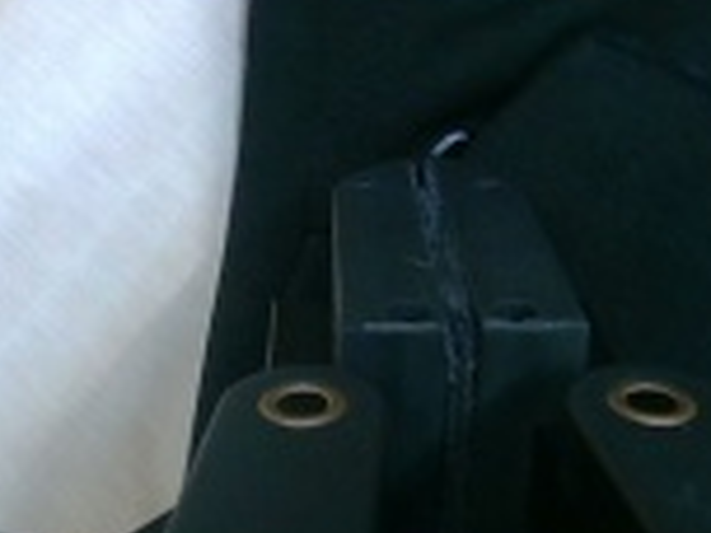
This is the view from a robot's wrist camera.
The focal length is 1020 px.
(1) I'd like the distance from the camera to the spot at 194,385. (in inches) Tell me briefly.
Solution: 4.3 in from the camera.
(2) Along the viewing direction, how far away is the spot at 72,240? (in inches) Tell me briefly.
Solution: About 4.5 in from the camera.
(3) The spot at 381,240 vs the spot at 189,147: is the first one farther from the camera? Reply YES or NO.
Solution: NO
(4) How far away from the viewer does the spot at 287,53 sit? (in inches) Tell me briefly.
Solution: Around 4.4 in.
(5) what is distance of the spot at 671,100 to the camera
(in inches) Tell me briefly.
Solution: It's roughly 4.5 in from the lens.
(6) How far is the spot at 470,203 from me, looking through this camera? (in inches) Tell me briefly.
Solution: About 4.0 in.
